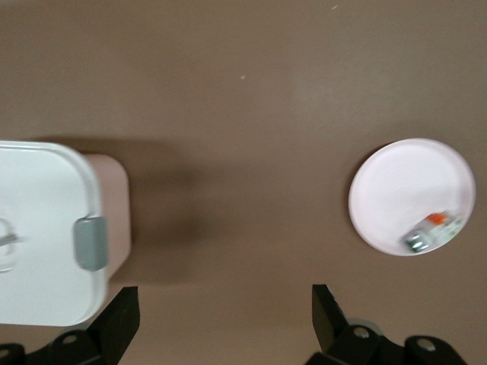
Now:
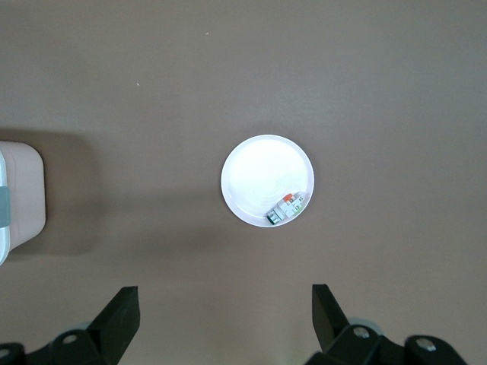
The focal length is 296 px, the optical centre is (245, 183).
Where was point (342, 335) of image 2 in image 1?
on the gripper
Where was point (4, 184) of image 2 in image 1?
[100, 214]
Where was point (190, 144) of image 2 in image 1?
[308, 151]
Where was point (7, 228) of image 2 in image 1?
[104, 268]
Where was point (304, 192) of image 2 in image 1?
[455, 211]
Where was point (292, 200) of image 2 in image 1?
[445, 223]
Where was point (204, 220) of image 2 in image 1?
[321, 245]
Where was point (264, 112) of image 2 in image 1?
[406, 108]
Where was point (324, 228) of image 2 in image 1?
[477, 256]
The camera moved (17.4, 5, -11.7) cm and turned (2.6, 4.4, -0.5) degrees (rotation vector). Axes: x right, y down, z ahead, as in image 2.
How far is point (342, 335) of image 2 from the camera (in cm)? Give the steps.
Same point in image 1: it moves with the camera, so can't triangulate
Depth by eye ≈ 10.5 cm
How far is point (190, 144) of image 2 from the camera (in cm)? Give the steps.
Same point in image 1: (308, 151)
Lens distortion: small
Without the rotation = (308, 151) rotated by (-2.6, -4.4, 0.5) degrees = (285, 165)
Shift in x = 285 - 190 = 95 px
Pixels from centre = 285 - 245 = 40 px
Depth = (focal length * move right - pixels from centre * move ahead) / shift = (296 * 17.4 - 40 * (-11.7)) / 95 = (5150.4 - (-468)) / 95 = 5618.4 / 95 = 59.1 cm
